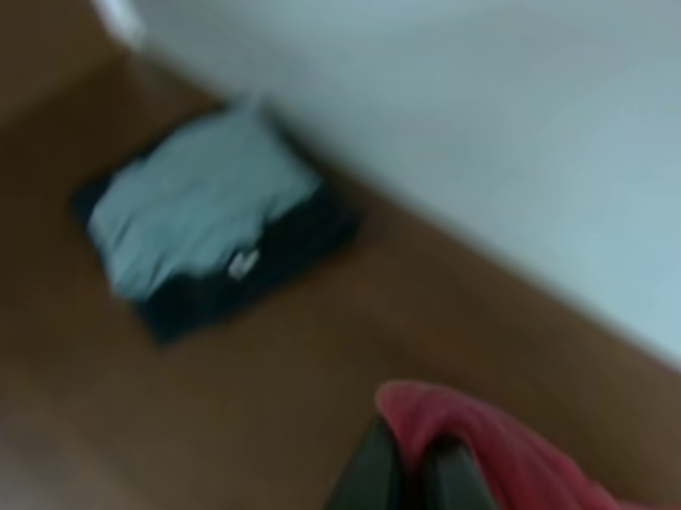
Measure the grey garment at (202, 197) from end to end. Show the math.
Actual span: about 22.9 cm
Endpoints: (104, 266), (281, 143)
Span in pixels = sqrt((281 - 104)^2 + (266 - 143)^2) = 216 px
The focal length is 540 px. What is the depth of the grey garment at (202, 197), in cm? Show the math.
Distance from the camera = focal length * actual span / span in pixels = 540 * 22.9 / 216 = 57.2 cm
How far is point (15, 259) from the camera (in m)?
0.637
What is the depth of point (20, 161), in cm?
72.7
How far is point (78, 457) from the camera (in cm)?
50.8
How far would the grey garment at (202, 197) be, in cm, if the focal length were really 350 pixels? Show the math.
Distance from the camera = focal length * actual span / span in pixels = 350 * 22.9 / 216 = 37.1 cm
